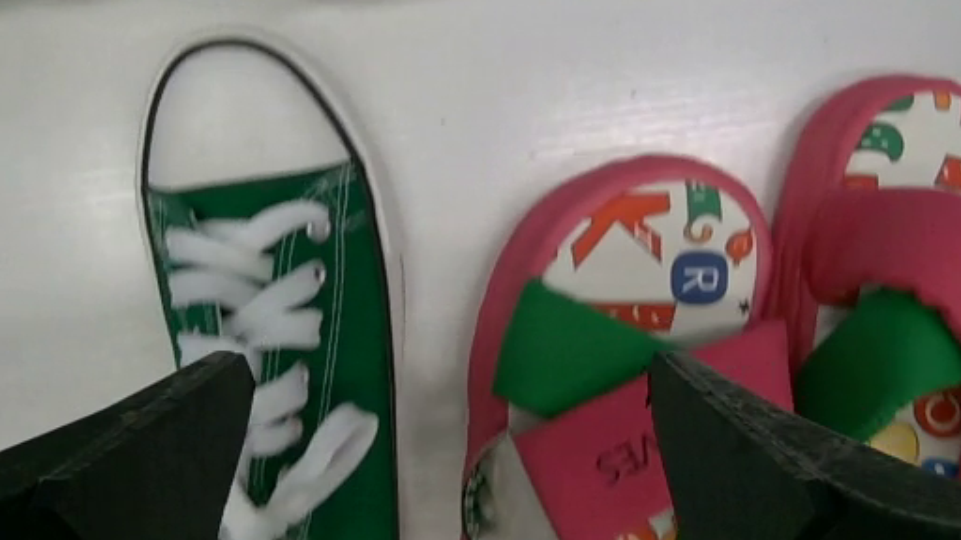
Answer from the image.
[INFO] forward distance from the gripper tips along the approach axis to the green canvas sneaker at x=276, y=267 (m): 0.079
